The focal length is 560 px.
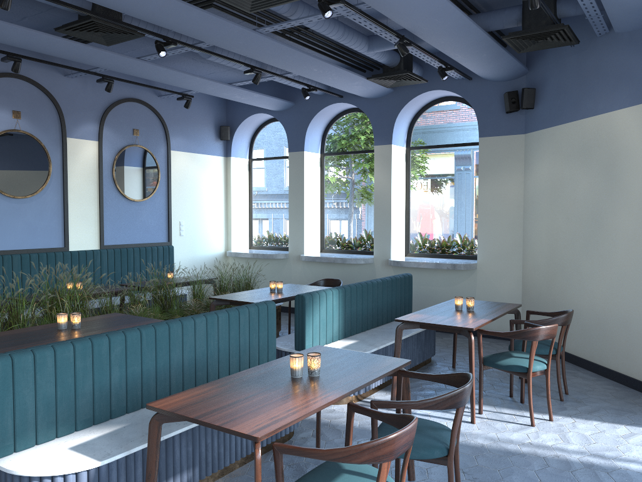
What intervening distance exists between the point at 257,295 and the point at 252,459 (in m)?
2.59

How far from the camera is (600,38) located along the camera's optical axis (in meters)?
5.71

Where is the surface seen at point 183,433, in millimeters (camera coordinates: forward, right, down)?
(3159, -782, 1095)

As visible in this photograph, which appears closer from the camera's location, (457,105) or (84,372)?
(84,372)

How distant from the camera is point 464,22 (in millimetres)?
5169

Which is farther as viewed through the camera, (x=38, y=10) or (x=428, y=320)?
(x=38, y=10)

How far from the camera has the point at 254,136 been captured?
10.2m

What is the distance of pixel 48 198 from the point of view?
23.9 ft

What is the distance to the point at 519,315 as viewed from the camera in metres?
5.56

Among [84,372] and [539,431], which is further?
[539,431]

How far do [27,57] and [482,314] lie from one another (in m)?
5.80

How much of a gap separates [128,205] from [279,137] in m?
2.99

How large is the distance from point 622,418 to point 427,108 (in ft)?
17.1

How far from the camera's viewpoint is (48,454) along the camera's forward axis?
109 inches

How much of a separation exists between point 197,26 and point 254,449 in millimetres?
4142

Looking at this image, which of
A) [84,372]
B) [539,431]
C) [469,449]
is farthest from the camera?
[539,431]

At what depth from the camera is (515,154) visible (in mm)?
7181

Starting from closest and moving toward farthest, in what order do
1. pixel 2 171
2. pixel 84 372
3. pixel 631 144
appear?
pixel 84 372, pixel 631 144, pixel 2 171

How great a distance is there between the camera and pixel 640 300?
5.20 meters

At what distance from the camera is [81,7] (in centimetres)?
529

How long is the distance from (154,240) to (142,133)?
1.66 metres

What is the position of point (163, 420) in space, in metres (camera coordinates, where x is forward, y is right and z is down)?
(2.63, -0.74, 0.85)

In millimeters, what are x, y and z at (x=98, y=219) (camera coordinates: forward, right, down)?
(7917, -3165, -299)
